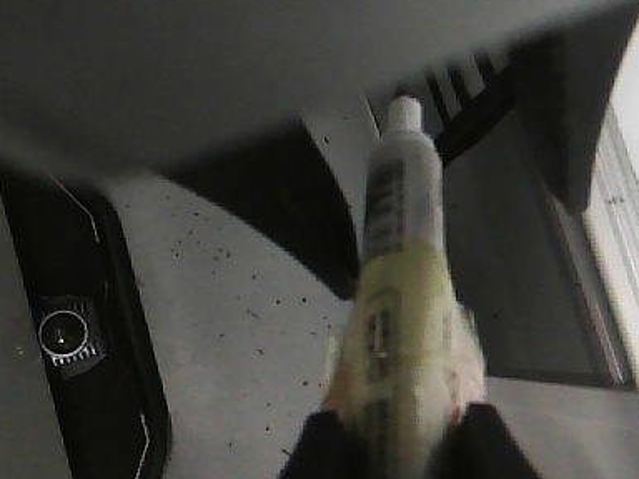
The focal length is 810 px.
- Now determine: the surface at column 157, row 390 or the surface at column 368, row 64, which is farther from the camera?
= surface at column 157, row 390
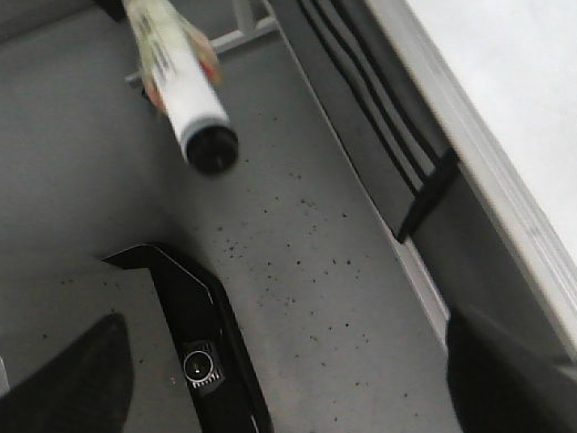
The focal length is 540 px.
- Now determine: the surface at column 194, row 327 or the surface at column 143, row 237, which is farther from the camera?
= surface at column 143, row 237
